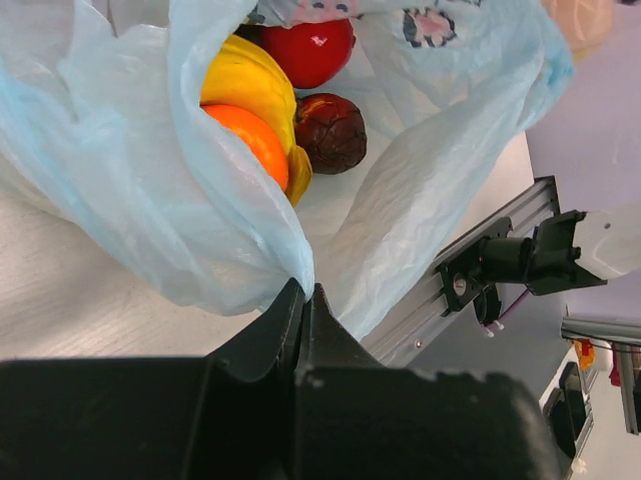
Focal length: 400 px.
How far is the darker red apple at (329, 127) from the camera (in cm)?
30.6
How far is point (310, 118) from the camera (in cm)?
29.6
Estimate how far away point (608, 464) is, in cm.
95.2
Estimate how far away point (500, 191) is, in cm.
60.1
